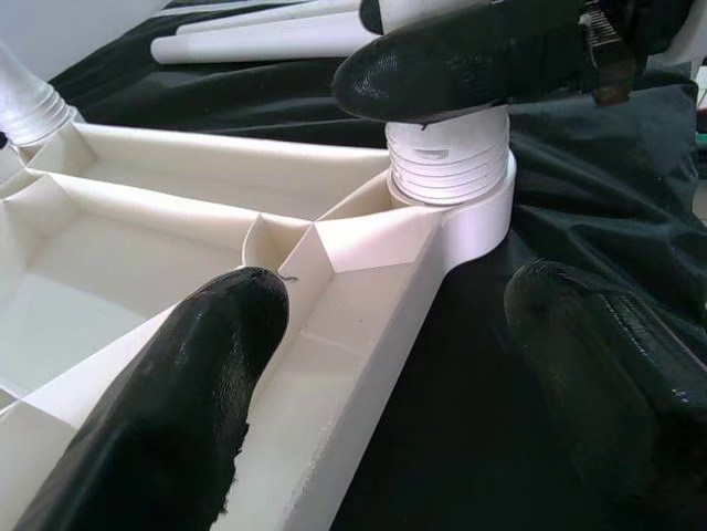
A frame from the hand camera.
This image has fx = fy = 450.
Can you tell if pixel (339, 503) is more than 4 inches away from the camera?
yes

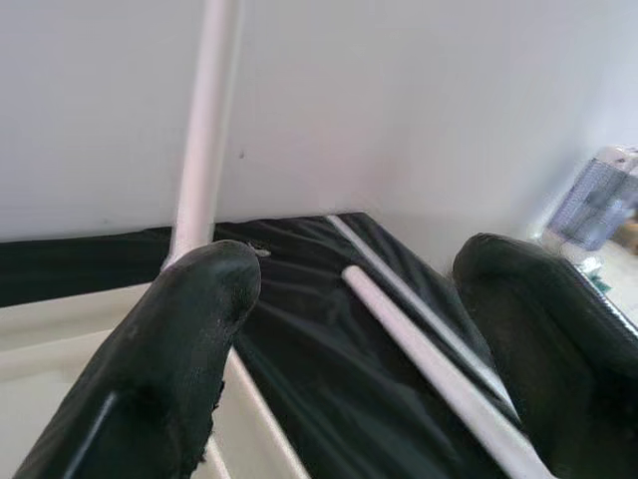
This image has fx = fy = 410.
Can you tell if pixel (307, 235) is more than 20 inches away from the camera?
yes

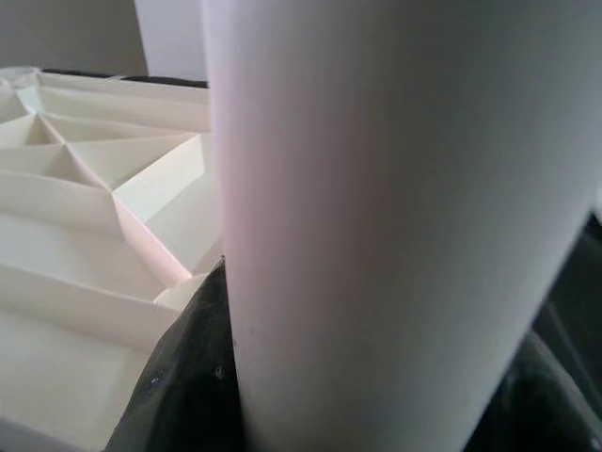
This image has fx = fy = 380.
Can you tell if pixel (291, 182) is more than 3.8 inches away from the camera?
no

